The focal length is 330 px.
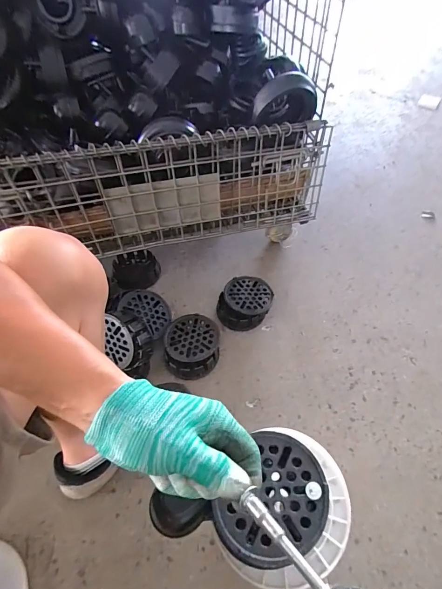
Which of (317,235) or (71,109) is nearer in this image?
(71,109)

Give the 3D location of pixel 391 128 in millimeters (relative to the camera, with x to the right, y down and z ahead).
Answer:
(778, -754, 1477)

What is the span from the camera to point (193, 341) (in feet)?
2.632

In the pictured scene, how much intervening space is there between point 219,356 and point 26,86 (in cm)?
75.8

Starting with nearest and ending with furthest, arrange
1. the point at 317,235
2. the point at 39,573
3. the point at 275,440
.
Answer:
the point at 275,440 → the point at 39,573 → the point at 317,235

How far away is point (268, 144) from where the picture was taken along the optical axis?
0.718 metres

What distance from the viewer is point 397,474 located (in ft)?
2.125

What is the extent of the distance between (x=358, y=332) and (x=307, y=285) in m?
0.204

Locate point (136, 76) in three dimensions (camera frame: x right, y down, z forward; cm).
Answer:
(-20.0, -52.6, 83.4)

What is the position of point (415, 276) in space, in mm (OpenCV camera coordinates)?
(590, -53, 961)

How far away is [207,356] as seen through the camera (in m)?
0.779

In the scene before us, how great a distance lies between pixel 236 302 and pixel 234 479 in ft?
2.041

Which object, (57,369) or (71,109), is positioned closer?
(57,369)

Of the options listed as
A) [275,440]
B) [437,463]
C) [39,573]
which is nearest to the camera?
[275,440]

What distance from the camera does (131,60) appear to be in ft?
2.712

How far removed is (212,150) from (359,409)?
0.653 m

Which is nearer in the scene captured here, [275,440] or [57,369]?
[57,369]

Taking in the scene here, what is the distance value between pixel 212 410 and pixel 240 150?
0.603 metres

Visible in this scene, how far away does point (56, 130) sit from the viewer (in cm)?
82.7

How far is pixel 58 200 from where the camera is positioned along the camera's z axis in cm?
69.6

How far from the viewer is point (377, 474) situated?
25.74 inches

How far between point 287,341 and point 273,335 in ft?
0.127

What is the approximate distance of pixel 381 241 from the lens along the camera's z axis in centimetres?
104.0
